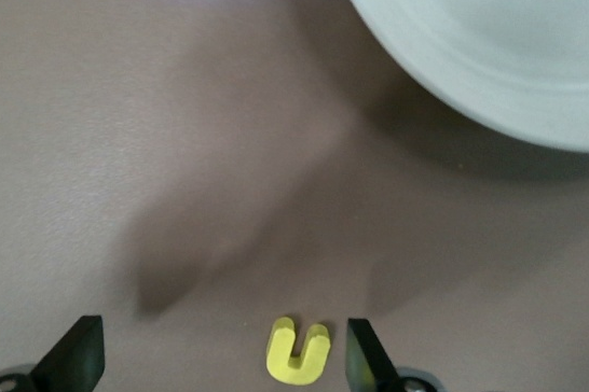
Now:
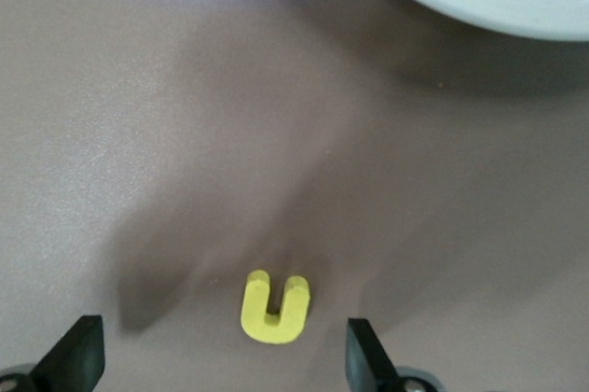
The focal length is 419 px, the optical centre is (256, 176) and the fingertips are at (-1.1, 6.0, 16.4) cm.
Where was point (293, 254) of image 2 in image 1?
[316, 304]
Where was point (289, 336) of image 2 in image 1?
[309, 379]
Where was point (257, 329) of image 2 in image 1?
[280, 370]
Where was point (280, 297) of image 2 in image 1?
[302, 342]
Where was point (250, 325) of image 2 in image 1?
[275, 367]
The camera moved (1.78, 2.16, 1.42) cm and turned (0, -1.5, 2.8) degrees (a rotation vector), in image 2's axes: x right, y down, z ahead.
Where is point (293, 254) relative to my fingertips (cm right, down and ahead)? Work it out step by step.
Same point in image 1: (316, 304)
Lens distortion: small
Corrected for the turn = (316, 304) rotated by (0, 1.5, -2.8) degrees = (333, 301)
Disparity in y = 301 - 254 = 47 px
Pixels from centre = 301 - 176 = 125 px
Depth = (focal length * move down - pixels from centre * move ahead) / disparity = (419 * 2.16 - 125 * 1.42) / 47 = (905.04 - 177.5) / 47 = 727.54 / 47 = 15.5 cm
Right of the camera = (x - centre x) * depth / focal length = (293 - 256) * 15.5 / 419 = 1.4 cm
Down from the camera = (y - centre y) * depth / focal length = (254 - 176) * 15.5 / 419 = 2.9 cm
From the fingertips = (right, down, depth) - fingertips = (1.4, 2.9, 15.5) - (-1.1, 6.0, 16.4) = (2.5, -3.1, -0.9) cm
Is that point where the fingertips would close? no
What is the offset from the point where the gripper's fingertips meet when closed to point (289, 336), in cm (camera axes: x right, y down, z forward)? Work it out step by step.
Same point in image 1: (309, 379)
Lens distortion: small
Corrected for the turn = (309, 379) rotated by (0, 1.5, -2.8) degrees = (330, 377)
Disparity in x = 330 - 289 = 41 px
Pixels from centre = 330 - 256 = 74 px
Depth = (focal length * move right - pixels from centre * move ahead) / disparity = (419 * 1.78 - 74 * 1.42) / 41 = (745.82 - 105.08) / 41 = 640.74 / 41 = 15.6 cm
Right of the camera = (x - centre x) * depth / focal length = (289 - 256) * 15.6 / 419 = 1.2 cm
Down from the camera = (y - centre y) * depth / focal length = (336 - 176) * 15.6 / 419 = 6.0 cm
From the fingertips = (right, down, depth) - fingertips = (1.2, 6.0, 15.6) - (-1.1, 6.0, 16.4) = (2.3, 0.0, -0.8) cm
Is that point where the fingertips would close? maybe
